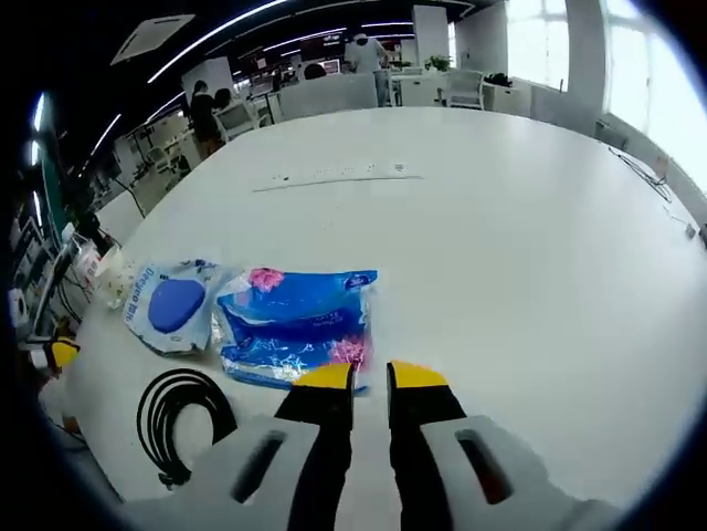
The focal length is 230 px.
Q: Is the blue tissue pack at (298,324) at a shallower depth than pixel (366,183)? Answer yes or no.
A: yes
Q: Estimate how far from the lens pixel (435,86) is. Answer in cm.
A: 222.9 cm
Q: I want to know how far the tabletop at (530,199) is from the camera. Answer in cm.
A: 26.8 cm
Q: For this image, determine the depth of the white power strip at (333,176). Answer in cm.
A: 36.2 cm
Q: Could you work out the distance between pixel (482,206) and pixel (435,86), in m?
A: 2.960 m
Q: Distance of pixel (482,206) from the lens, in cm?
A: 26.5 cm
